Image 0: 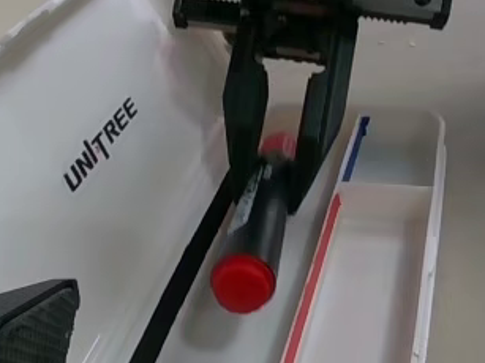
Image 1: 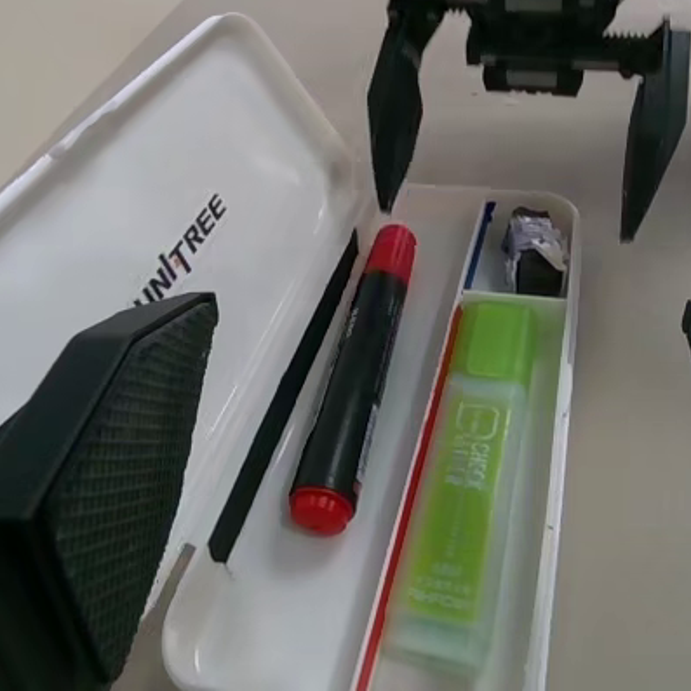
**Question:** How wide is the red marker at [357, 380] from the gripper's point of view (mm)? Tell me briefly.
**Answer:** 17 mm or so.

